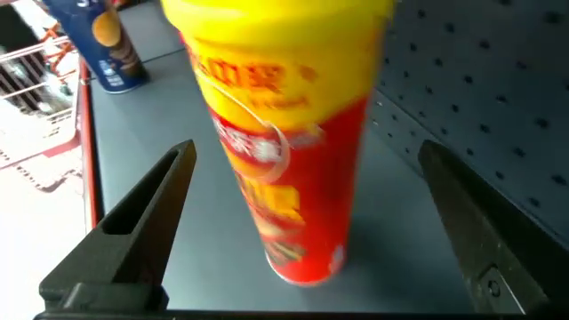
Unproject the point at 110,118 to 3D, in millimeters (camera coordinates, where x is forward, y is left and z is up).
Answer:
(376, 226, 56)

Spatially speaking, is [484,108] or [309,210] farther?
[484,108]

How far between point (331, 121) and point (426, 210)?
0.203 meters

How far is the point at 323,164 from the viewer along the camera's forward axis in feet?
0.377

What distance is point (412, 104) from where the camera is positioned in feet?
0.869

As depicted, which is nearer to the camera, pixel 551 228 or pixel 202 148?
pixel 551 228

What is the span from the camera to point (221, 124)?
0.351 feet

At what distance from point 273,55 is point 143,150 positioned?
307mm

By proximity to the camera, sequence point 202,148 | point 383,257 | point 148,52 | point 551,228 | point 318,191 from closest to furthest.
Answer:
point 318,191 < point 551,228 < point 383,257 < point 202,148 < point 148,52

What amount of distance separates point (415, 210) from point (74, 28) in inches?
16.36

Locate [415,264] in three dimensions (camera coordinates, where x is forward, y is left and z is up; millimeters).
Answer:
(231, -102, -80)

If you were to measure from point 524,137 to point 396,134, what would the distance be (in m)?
0.119

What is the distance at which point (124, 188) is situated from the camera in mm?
302

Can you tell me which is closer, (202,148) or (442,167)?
(442,167)

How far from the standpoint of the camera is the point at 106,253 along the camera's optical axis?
0.239 feet

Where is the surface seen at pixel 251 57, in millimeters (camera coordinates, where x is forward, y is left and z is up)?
(76, 9, 27)

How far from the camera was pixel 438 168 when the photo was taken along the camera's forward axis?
108 mm

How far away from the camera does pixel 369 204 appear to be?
10.63 inches

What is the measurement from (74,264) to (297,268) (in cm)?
15.1

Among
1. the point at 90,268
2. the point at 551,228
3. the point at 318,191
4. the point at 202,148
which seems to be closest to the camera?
the point at 90,268

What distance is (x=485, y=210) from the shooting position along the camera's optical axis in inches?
3.35

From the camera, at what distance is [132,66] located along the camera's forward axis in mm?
399

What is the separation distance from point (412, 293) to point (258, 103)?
0.200 metres
